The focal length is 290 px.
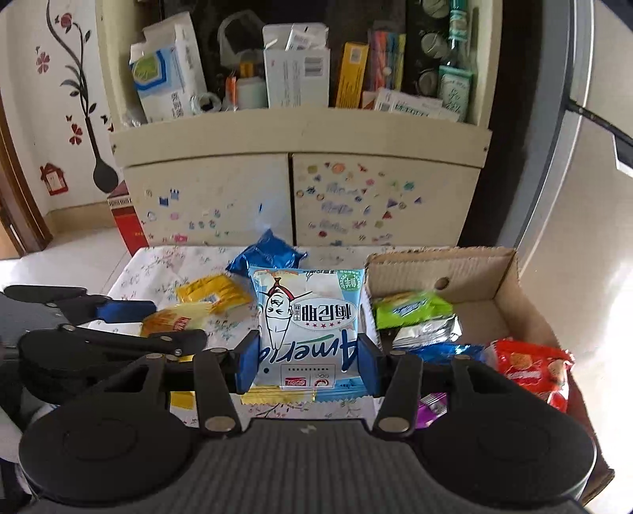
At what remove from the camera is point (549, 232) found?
0.288 meters

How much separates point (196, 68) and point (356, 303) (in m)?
0.393

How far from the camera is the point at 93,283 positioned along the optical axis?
0.802 m

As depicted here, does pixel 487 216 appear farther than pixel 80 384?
Yes

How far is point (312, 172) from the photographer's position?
37.2 centimetres

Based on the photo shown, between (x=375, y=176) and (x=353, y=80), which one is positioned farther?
(x=375, y=176)

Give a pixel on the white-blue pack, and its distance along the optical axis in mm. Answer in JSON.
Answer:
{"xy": [309, 320], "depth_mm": 137}

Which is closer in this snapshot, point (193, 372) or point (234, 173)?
point (193, 372)

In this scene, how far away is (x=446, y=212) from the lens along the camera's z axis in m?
0.398

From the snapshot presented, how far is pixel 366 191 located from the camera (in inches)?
15.18

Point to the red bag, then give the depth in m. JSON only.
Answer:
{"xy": [530, 368], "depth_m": 0.186}

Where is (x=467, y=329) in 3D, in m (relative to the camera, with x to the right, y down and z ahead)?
(0.188, 0.069, 0.304)

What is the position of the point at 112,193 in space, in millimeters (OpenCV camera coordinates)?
(-500, -196, 614)

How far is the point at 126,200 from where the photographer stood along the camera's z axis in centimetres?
60.6

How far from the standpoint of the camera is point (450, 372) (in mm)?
79

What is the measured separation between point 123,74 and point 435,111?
446mm

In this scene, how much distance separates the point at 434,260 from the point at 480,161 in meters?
0.181

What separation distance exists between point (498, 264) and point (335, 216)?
233mm

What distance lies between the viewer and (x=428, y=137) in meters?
0.327
